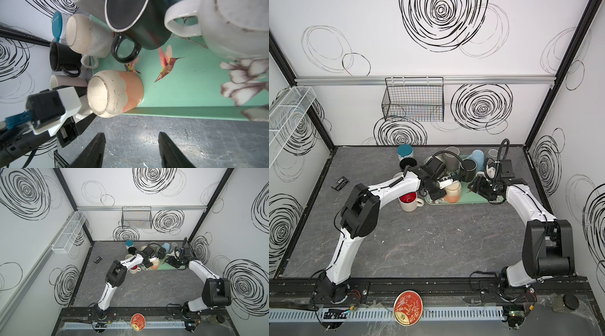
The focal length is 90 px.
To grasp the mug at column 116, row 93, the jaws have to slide left.
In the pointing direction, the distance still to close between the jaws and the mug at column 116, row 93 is 0.074 m.
